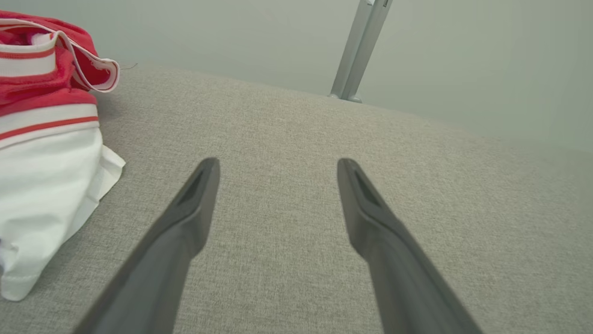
Input: Does the camera see pixel (133,124) at a greater distance than pixel (211,182)? Write 1 for yes and 0 for no.
Output: 1
Input: Does the camera see pixel (5,43) at a greater distance than pixel (285,134)? Write 1 for yes and 0 for no.
Output: 0
Input: Does the camera see pixel (569,333) at a greater distance than pixel (592,241)? Write 1 for yes and 0 for no.
Output: 0
Input: distance camera pixel (317,51)
(Unit: mm) Number only.
Output: 721
Input: Estimate how far pixel (592,241) lies from pixel (211,182) in the physical scene. (Unit: mm) Number only.
Output: 406
